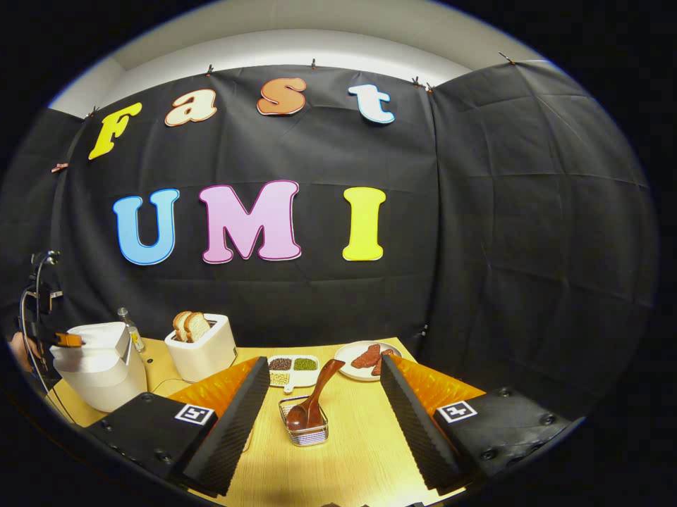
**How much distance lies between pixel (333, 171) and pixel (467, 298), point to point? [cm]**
78

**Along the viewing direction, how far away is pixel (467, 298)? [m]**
0.81

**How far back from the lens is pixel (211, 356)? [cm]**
46

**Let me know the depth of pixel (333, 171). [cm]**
78

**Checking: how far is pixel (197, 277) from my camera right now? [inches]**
27

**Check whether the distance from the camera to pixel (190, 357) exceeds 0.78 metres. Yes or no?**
No

